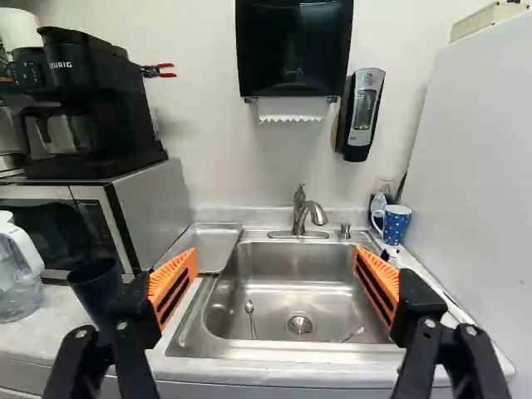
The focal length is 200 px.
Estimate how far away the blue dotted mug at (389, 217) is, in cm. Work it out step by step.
True size ≈ 15.3 cm
Endpoints: (384, 242), (393, 204)
Size in the image = √((393 - 384)² + (242 - 204)²) = 39 px
Distance = focal length × true size / size in the image = 200 × 15.3 / 39 = 78.5 cm
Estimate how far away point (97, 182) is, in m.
0.468
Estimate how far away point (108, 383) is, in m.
0.411
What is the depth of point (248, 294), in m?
0.806
